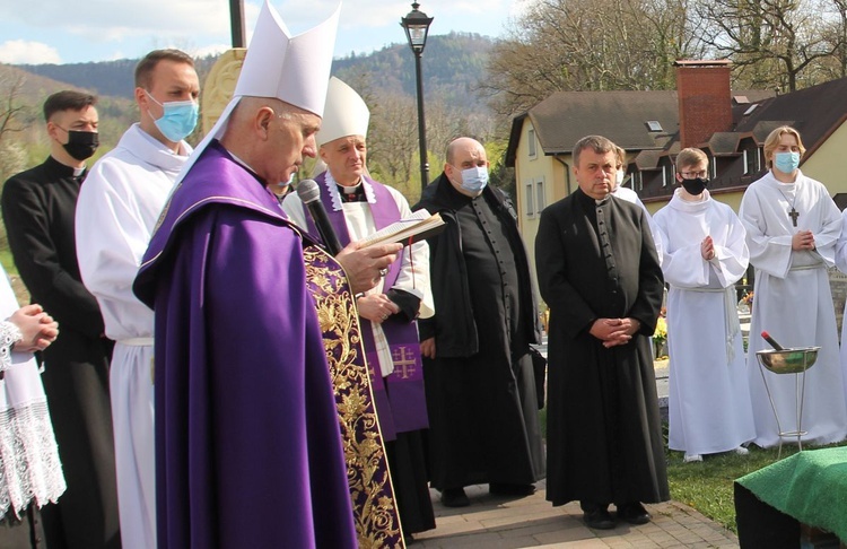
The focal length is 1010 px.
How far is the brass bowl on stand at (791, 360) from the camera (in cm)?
602.3
